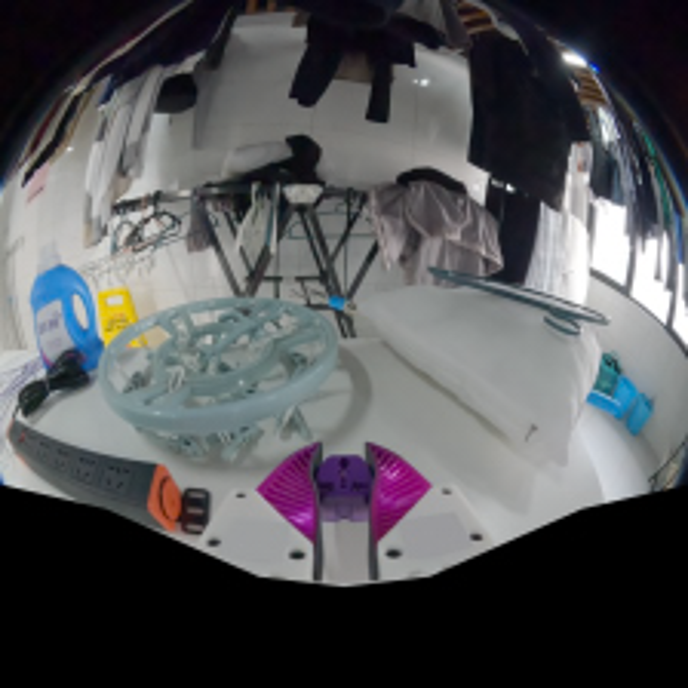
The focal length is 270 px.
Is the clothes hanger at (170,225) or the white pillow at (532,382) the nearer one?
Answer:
the white pillow
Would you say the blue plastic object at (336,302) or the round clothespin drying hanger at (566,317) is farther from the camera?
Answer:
the blue plastic object
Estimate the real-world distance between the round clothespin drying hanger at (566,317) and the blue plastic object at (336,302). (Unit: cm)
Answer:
about 48.9 centimetres
